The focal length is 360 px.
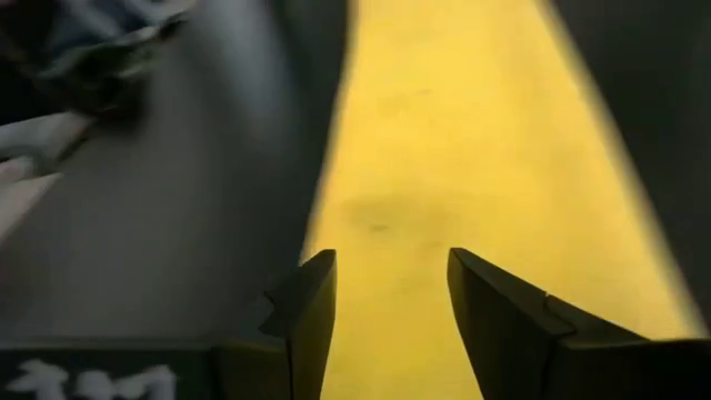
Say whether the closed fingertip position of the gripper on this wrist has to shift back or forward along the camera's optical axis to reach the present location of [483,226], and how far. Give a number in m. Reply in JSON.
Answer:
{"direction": "forward", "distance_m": 0.060}

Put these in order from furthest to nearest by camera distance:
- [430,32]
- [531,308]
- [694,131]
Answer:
[430,32], [694,131], [531,308]

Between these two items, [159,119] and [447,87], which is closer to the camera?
[447,87]

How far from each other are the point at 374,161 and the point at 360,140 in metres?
0.022

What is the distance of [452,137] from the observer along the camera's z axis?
8.31 inches

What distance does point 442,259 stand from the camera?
0.163 metres

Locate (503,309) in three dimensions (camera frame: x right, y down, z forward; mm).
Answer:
(30, 22, 73)

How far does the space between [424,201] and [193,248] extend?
0.420 ft

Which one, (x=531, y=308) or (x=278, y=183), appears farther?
(x=278, y=183)

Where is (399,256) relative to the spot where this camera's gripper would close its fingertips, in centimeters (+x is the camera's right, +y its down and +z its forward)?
(0.9, 0.7, 5.9)

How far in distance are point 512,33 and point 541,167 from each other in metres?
0.136

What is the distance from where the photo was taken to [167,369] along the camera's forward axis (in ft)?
0.118

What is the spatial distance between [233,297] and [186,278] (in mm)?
33

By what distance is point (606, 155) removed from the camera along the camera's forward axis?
7.07 inches

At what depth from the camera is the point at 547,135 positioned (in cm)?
19.6

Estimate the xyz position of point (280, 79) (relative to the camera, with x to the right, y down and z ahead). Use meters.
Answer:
(-0.062, -0.100, 0.293)

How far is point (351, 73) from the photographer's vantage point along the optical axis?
0.277m

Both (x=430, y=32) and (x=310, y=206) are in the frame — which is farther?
(x=430, y=32)

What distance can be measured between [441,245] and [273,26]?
11.75 inches

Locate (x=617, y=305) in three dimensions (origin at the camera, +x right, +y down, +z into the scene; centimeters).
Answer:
(9.8, 3.9, 13.4)

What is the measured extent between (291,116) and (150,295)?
14.5 centimetres

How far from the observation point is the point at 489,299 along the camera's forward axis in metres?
0.080

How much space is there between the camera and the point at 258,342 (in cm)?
5.6

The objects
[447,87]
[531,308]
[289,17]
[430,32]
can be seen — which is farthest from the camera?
[289,17]

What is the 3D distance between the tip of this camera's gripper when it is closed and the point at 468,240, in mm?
70

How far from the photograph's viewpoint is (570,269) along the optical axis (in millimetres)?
147

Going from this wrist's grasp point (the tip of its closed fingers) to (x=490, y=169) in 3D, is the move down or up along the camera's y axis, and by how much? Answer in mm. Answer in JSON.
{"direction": "up", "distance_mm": 36}
